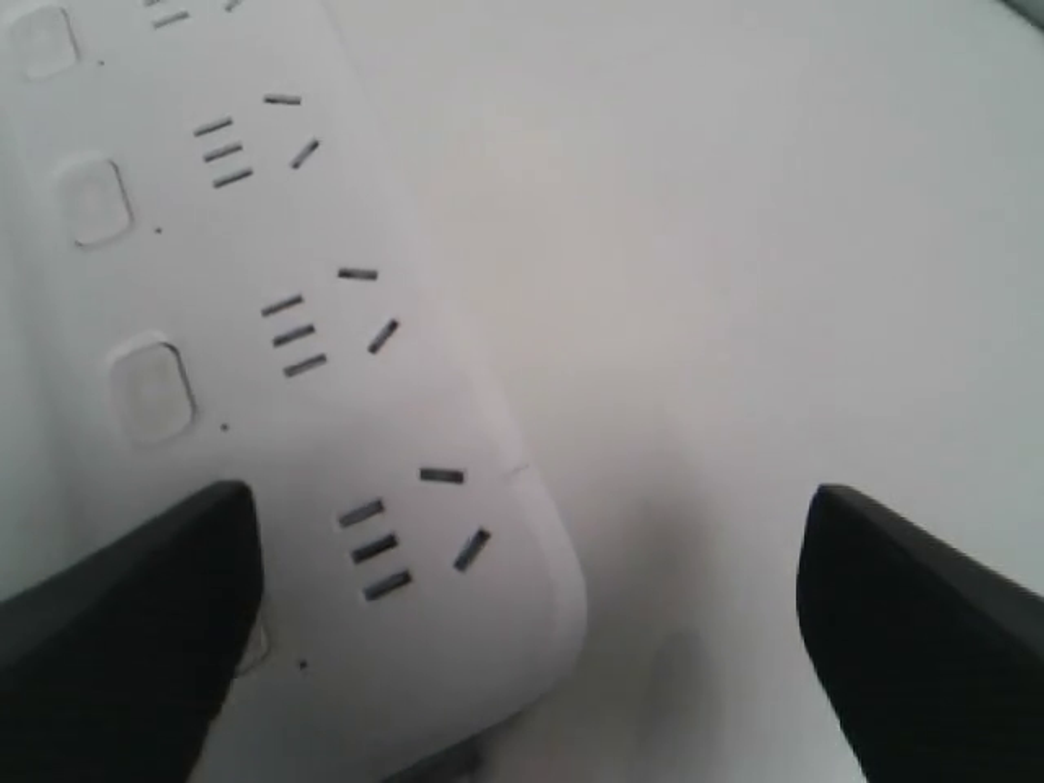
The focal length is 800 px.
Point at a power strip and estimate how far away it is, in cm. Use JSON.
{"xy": [225, 294], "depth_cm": 14.7}
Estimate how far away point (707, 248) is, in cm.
18.3
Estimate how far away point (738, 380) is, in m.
0.174
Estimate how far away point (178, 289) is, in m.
0.147
